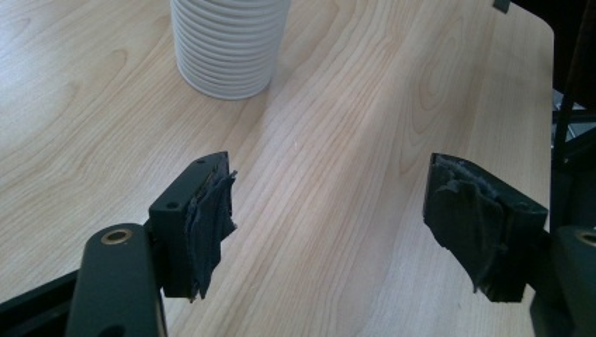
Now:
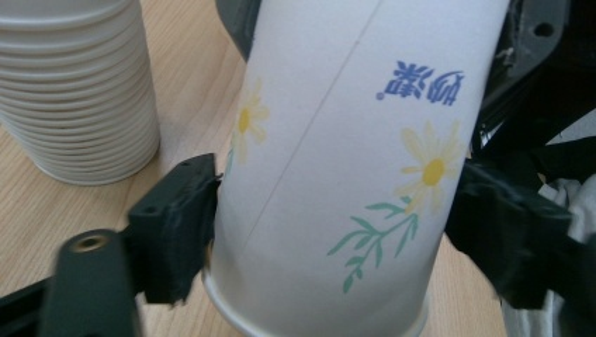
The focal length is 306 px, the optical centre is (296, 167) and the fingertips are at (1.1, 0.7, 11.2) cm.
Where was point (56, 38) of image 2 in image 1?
out of view
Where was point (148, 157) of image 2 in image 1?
[261, 87]
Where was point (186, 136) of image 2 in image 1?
[292, 79]
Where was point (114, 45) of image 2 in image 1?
out of view
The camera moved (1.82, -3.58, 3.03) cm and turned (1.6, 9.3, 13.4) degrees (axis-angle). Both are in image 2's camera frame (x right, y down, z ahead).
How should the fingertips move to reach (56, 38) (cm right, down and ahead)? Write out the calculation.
Same point in image 1: out of view, so can't triangulate
Depth by eye ≈ 10.3 cm
Right of the camera = (x − centre x) × depth / focal length = (56 − 296) × 10.3 / 306 = -8.1 cm
Down from the camera = (y − centre y) × depth / focal length = (38 − 167) × 10.3 / 306 = -4.3 cm
Offset = (right, down, depth) − fingertips = (-8.1, -4.3, 10.3) − (1.1, 0.7, 11.2) = (-9.2, -5.0, -0.9) cm
Between the fingers? no
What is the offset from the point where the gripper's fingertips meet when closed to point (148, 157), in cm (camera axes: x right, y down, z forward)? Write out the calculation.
Same point in image 1: (261, 87)
Lens distortion: small
Corrected for the turn = (261, 87) rotated by (-1.6, -9.3, -13.4) degrees = (193, 110)
Shift in y = 110 − 157 = -47 px
Pixels from centre = 110 − 167 = -57 px
Depth = (focal length × move down − pixels from centre × move ahead) / shift = (306 × (-3.58) − (-57) × 3.03) / (-47) = (-1095.48 − (-172.71)) / (-47) = -922.77 / (-47) = 19.6 cm
Right of the camera = (x − centre x) × depth / focal length = (148 − 296) × 19.6 / 306 = -9.5 cm
Down from the camera = (y − centre y) × depth / focal length = (157 − 167) × 19.6 / 306 = -0.6 cm
Offset = (right, down, depth) − fingertips = (-9.5, -0.6, 19.6) − (1.1, 0.7, 11.2) = (-10.6, -1.3, 8.4) cm
Between the fingers? no
